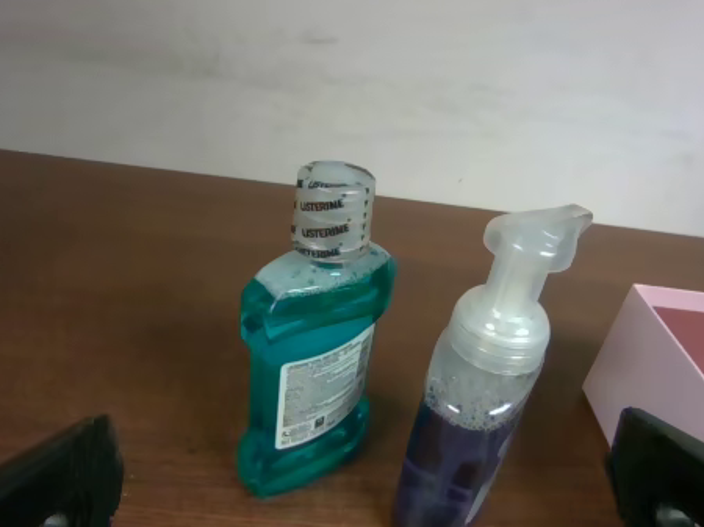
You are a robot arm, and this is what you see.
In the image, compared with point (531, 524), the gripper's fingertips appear higher.
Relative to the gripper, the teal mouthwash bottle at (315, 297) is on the left.
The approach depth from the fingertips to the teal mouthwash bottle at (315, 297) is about 11 cm.
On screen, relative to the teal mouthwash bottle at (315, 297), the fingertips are lower.
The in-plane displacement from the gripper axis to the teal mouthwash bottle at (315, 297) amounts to 2 cm left and 3 cm down.
